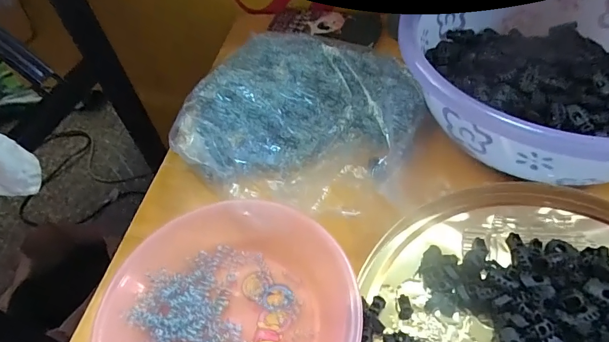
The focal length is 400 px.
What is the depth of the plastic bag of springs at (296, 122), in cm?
42.4
